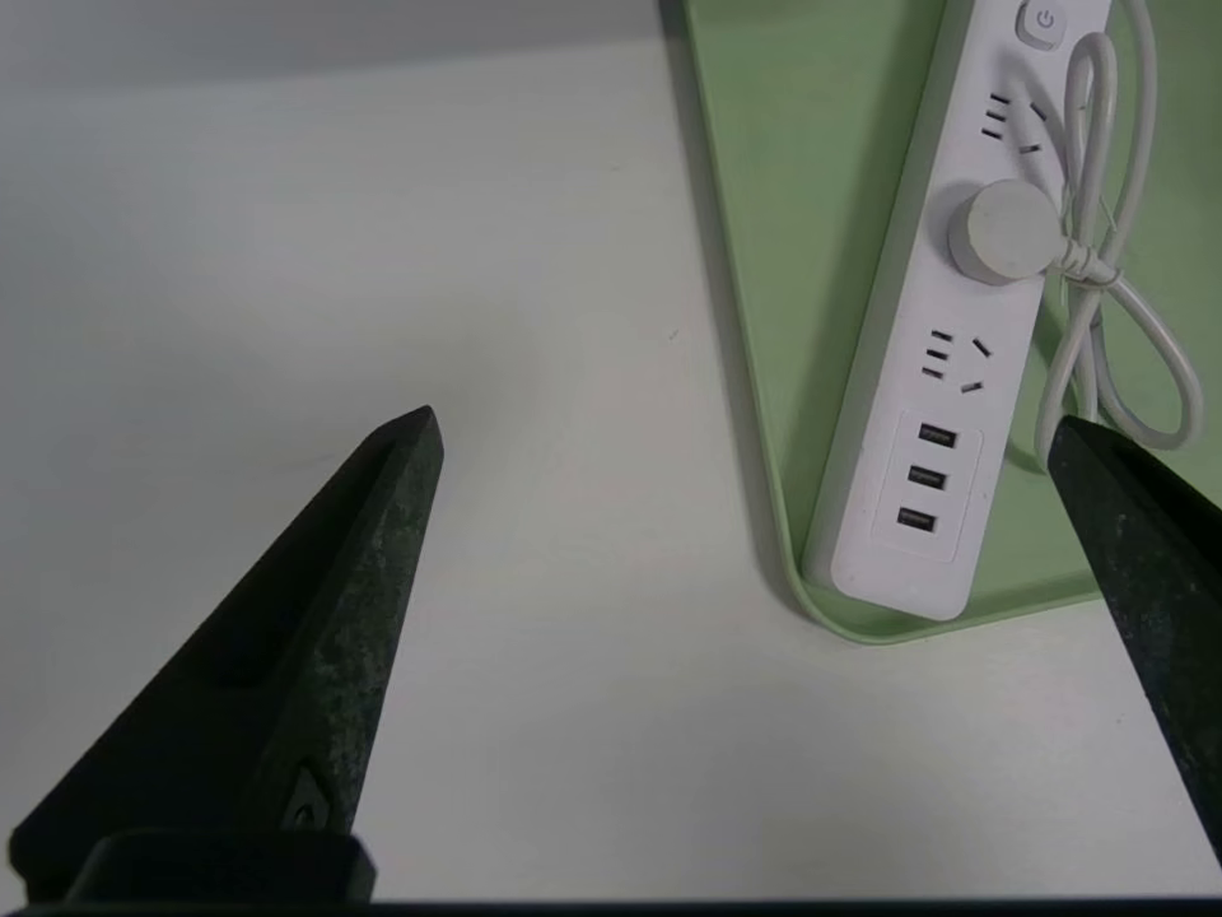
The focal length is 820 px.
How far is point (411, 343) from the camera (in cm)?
27.5
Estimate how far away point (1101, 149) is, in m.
0.25
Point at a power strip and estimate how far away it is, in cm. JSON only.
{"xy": [920, 434], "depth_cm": 26.5}
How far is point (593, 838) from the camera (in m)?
0.27
